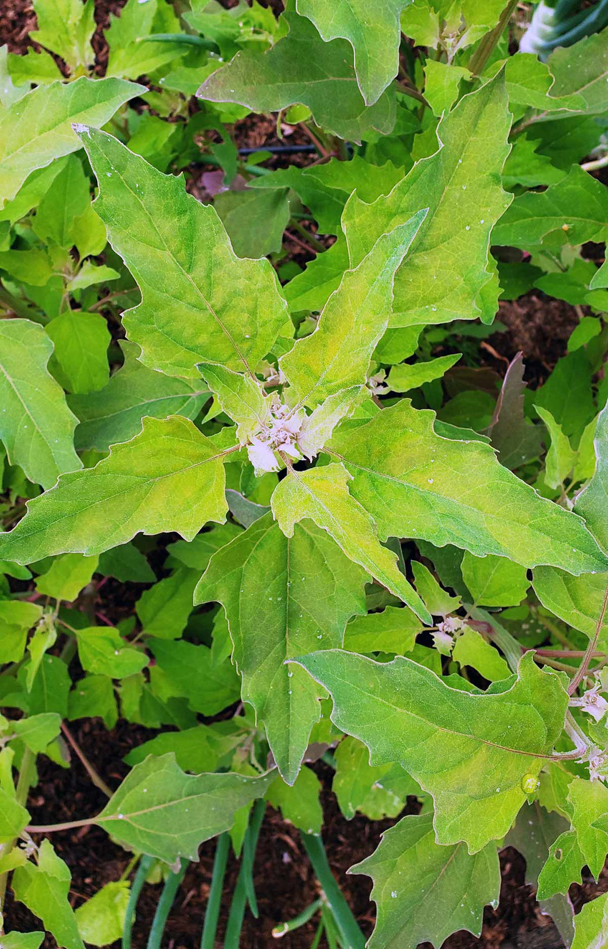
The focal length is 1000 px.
closer one (the surface at (2,642), the black irrigation tubing near (278,149)): The surface at (2,642)
the surface at (433,212) camera range: 370 millimetres
the surface at (237,755) distance from lens: 533 millimetres
distance from camera to the green leaf near (450,734): 350 millimetres
